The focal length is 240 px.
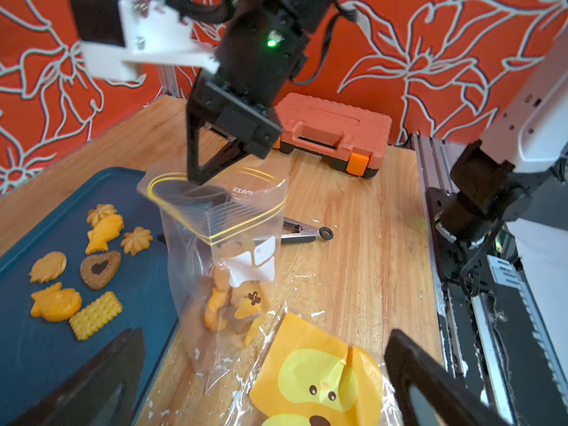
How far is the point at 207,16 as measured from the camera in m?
0.147

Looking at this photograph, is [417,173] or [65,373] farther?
[417,173]

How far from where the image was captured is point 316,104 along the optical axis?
580 mm

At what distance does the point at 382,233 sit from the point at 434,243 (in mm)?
81

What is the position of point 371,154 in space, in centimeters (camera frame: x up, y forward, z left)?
(10.4, 46.2, -16.3)

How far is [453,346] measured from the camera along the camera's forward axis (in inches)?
12.00

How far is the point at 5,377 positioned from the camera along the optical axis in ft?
0.739

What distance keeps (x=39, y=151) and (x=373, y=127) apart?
69.7cm

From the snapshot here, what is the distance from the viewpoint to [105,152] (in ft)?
1.594

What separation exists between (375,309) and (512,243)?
0.272 metres

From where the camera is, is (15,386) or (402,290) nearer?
(15,386)

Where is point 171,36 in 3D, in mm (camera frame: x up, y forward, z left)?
(109, 149, 75)

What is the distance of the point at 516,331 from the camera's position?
32.1cm

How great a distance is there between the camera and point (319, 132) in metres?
0.506

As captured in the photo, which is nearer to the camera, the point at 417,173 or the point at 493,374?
the point at 493,374

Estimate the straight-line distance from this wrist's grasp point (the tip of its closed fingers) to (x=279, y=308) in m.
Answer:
0.222

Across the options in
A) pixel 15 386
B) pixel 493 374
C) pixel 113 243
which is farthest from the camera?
pixel 113 243

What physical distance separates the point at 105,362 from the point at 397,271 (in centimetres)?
36.5

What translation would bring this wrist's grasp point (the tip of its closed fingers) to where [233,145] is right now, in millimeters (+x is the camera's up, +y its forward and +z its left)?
(107, 122, 40)

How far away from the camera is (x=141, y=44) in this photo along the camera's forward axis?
0.473ft

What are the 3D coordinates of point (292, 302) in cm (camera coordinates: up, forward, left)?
(-10.9, 31.5, -1.0)

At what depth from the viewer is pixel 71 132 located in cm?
49.4

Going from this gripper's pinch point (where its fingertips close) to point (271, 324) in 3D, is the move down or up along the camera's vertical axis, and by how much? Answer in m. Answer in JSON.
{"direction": "down", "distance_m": 0.079}

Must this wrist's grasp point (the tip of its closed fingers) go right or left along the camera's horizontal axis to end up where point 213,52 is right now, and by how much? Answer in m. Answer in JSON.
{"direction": "left", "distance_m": 0.043}

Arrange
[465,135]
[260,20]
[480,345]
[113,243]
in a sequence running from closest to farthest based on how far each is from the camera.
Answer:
[260,20], [480,345], [113,243], [465,135]

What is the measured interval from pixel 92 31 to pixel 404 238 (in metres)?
0.437

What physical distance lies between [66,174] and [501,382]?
717mm
